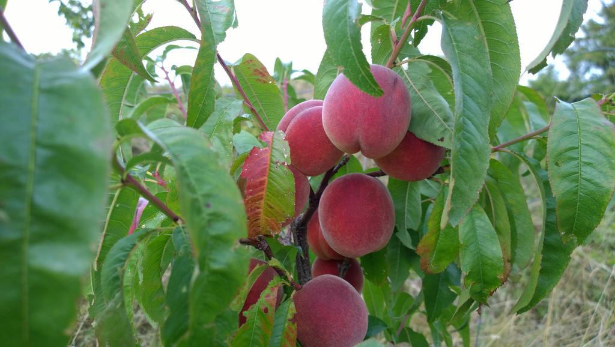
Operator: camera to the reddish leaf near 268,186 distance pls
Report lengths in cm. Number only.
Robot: 44.0
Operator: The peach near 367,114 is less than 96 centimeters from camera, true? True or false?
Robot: true
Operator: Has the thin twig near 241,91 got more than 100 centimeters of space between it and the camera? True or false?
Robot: false
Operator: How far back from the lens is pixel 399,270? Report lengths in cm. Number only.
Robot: 62.0
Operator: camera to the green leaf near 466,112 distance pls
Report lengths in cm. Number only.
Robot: 40.2
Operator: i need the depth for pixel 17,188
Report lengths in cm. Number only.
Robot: 25.3
